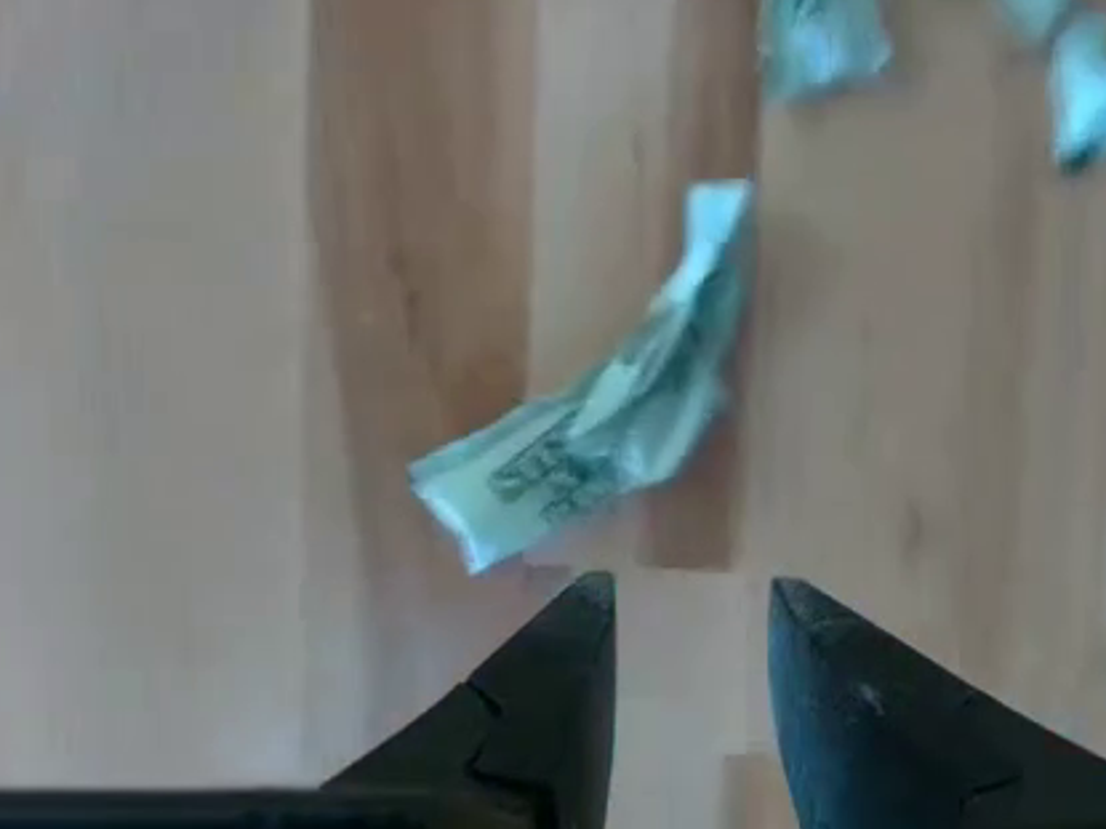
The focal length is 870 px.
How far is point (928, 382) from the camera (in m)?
0.180
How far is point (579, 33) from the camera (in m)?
0.168
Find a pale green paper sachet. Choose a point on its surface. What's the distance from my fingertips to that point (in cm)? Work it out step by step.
Where the fingertips would meet: pixel (703, 626), depth ≈ 11.0 cm
Pale green paper sachet: pixel (598, 441), depth ≈ 16.8 cm
Forward = object depth - fingertip depth = 16.8 - 11.0 = 5.8 cm
Right of the fingertips ≈ -1.5 cm
Down from the fingertips ≈ -2.6 cm
Straight-line distance = √(forward² + right² + down²) = √(5.8² + (-1.5)² + (-2.6)²) = 6.5 cm
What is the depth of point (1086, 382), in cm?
18.2
